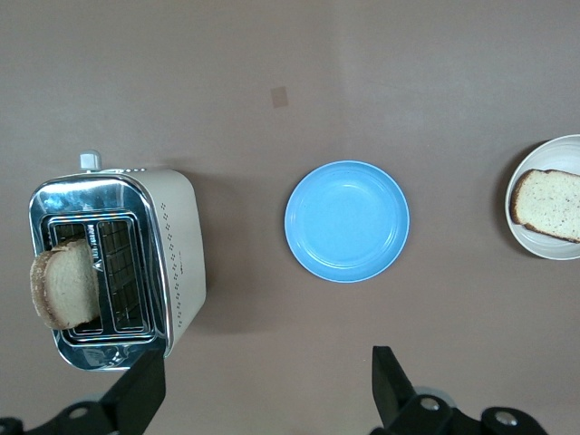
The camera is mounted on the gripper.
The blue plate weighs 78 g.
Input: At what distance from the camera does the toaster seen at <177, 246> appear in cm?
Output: 46.5 centimetres.
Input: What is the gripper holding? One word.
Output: Nothing
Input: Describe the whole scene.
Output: A shiny silver and white toaster with a slice of bread in one slot sits on the left of a plain greyish surface. An empty blue plate is in the middle, and a white plate with another slice of bread is partly in view on the right. Two dark gripper fingers show along the bottom edge.
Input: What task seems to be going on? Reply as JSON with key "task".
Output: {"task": "moving bread between a toaster and plates"}
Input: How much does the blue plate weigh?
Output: 78 g
